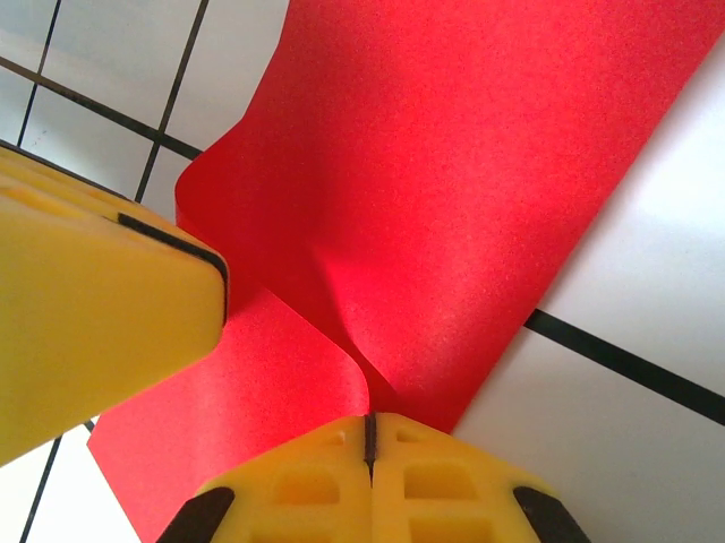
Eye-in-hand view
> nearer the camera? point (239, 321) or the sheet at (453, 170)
The sheet at (453, 170)
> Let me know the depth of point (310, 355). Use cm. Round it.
10 cm
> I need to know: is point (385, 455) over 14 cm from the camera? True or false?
False
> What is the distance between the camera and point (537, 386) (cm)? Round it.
8 cm
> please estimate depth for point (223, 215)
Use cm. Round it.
12 cm
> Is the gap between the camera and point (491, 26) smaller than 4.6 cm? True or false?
False
